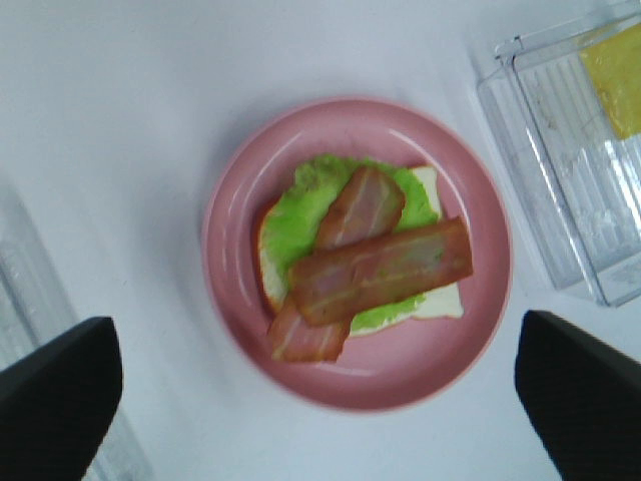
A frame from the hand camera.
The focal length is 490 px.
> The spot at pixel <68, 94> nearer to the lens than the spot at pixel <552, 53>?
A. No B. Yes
B
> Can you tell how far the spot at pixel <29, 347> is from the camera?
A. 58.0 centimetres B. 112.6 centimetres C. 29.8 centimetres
C
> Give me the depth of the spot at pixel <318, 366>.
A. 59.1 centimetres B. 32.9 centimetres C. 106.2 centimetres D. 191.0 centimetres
B
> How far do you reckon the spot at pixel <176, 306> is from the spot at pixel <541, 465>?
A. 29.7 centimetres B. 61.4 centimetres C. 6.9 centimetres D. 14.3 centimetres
A
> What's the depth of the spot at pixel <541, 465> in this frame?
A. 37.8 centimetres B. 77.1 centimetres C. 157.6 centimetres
A
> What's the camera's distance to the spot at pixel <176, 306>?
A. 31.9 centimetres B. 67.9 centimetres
A
